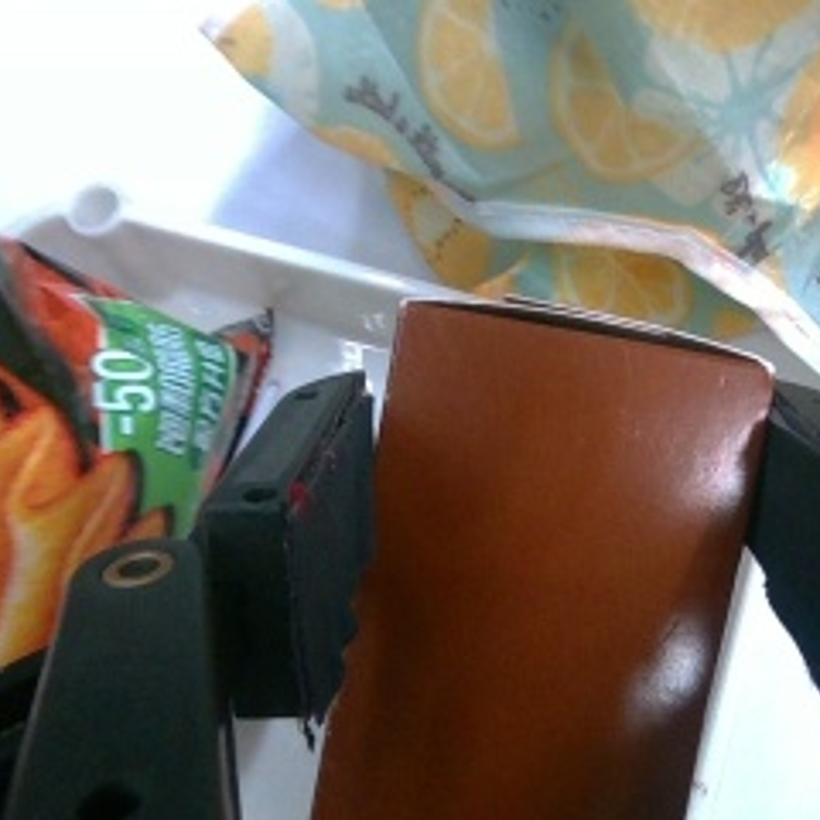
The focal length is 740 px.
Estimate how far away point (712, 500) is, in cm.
8.7
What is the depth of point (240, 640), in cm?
6.9
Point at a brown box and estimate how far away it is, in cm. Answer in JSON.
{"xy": [575, 421], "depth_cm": 8.5}
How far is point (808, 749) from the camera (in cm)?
17.7
